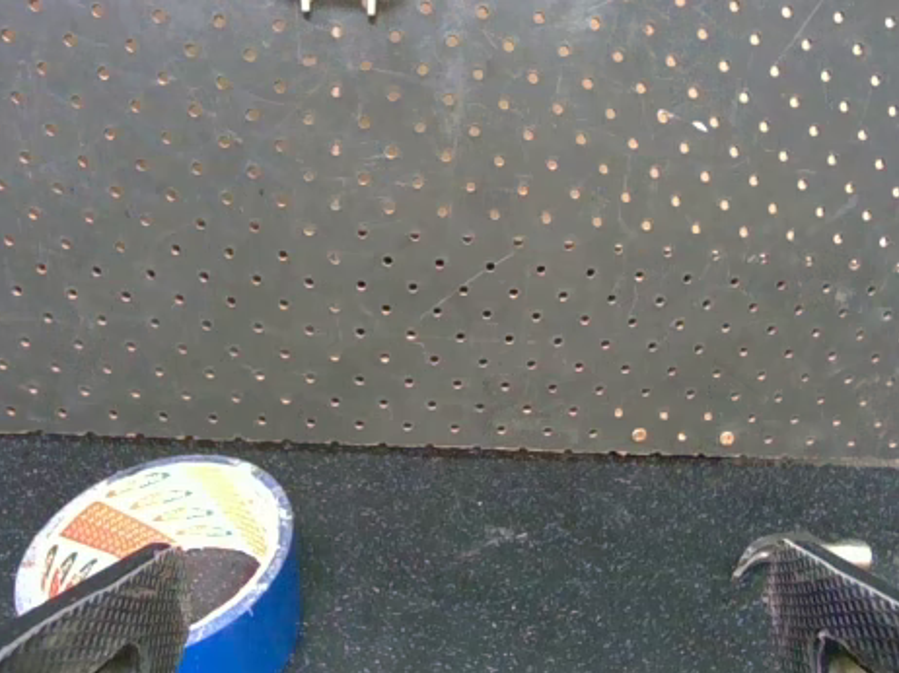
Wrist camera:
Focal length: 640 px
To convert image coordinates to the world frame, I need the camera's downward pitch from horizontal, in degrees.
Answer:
29°
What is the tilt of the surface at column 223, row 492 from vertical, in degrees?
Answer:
5°
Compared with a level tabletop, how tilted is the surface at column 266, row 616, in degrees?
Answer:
86°
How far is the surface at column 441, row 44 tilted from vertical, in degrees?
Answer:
11°
